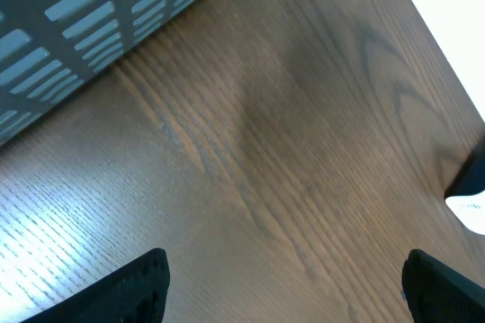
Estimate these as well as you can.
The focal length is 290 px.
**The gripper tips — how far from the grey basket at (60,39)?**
137 millimeters

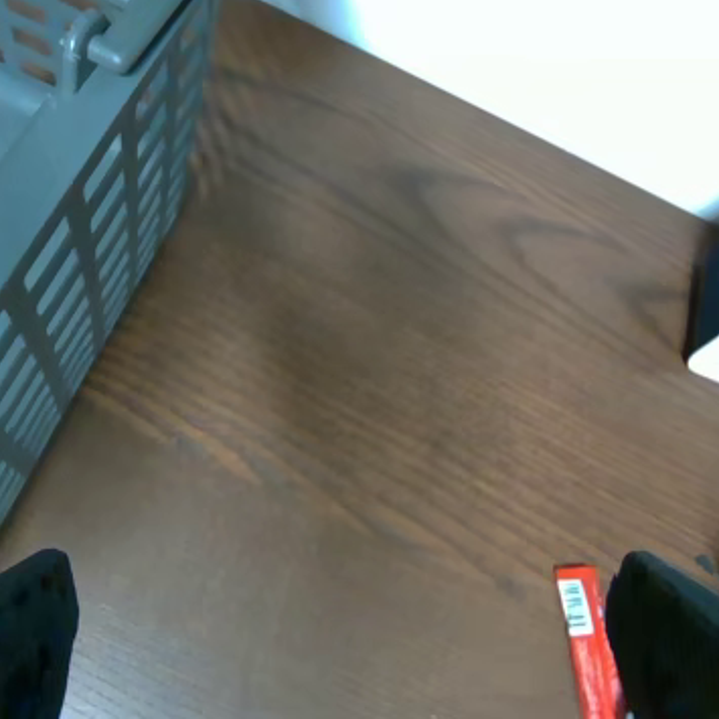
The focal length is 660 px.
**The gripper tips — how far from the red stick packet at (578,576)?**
388 millimeters

